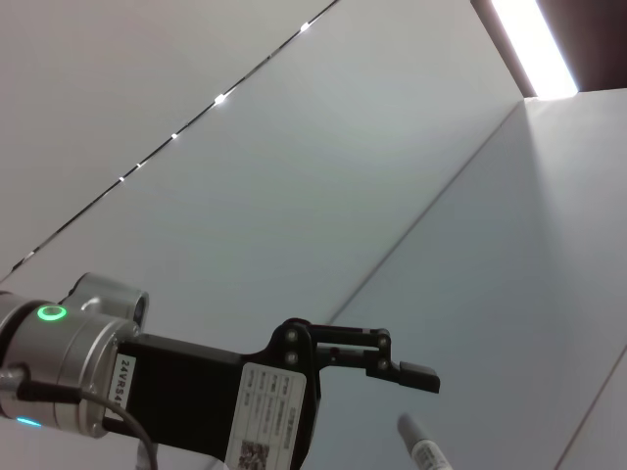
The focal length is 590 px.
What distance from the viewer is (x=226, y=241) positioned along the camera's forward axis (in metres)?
0.818

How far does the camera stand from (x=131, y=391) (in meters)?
0.300

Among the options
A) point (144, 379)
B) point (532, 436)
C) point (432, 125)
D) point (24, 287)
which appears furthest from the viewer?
point (432, 125)

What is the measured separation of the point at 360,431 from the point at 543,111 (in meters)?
0.687

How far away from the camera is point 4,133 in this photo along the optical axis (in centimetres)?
66.4

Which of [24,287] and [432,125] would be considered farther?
[432,125]

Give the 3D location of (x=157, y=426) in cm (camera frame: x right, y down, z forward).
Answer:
(-8.2, 9.6, 30.2)

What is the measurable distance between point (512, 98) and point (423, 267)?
43.3 cm

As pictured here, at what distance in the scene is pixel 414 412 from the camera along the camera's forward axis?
2.297 feet

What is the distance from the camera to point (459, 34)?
3.409ft

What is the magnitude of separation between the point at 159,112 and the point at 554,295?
54.1cm

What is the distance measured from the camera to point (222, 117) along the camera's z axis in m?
0.805

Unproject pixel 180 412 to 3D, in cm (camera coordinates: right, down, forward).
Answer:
(-7.1, 8.9, 30.3)

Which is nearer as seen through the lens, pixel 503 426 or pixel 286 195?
pixel 503 426

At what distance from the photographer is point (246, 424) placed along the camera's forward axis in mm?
304

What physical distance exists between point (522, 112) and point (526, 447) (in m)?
0.710

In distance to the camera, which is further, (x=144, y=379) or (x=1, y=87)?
(x=1, y=87)

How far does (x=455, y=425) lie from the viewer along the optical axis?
654 millimetres

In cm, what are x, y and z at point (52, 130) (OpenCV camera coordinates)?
(-30.9, -12.2, 69.0)

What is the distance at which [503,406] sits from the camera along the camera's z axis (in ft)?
2.108

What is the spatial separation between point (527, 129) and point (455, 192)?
178mm

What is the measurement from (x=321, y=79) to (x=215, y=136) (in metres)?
0.196

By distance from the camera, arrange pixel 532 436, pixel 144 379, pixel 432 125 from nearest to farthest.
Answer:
pixel 144 379, pixel 532 436, pixel 432 125
